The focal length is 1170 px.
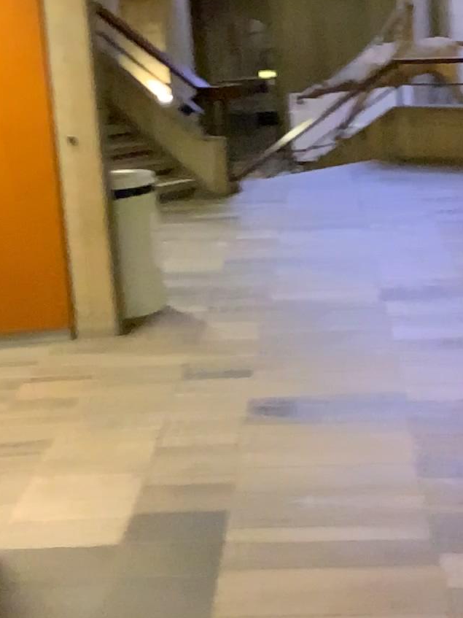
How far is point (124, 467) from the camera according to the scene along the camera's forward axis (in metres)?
4.08

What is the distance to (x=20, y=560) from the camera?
341 cm

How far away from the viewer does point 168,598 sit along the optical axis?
315 centimetres

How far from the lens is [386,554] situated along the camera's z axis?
3322 millimetres

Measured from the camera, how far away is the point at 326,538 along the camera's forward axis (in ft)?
11.3

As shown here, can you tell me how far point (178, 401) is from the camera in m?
4.69

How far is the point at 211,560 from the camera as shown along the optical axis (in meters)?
3.35
